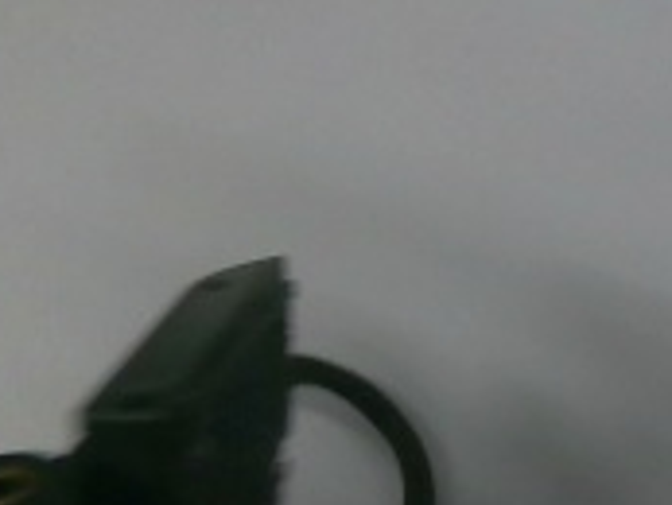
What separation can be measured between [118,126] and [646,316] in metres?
0.123

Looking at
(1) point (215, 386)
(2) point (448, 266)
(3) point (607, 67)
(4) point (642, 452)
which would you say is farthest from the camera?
(3) point (607, 67)

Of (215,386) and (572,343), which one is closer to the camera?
(215,386)

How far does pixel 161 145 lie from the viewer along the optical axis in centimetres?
19.5

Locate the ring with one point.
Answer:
[417, 495]

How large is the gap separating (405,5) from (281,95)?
0.132 ft

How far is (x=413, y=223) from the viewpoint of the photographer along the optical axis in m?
0.178

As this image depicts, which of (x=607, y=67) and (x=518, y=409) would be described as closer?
(x=518, y=409)

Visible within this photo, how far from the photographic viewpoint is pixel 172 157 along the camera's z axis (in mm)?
193

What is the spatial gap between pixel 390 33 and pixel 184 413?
152 millimetres

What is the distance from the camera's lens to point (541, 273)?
0.168 meters

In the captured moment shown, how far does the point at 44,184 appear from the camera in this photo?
0.193 m

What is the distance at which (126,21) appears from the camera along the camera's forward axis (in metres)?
0.216

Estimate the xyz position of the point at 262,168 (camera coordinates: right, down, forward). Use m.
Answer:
(-0.015, -0.018, 0.189)

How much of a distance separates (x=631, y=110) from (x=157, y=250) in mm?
109

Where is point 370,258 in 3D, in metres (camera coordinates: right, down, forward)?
(0.008, 0.001, 0.175)

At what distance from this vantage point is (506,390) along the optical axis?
0.157m

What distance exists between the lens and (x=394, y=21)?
0.680 feet
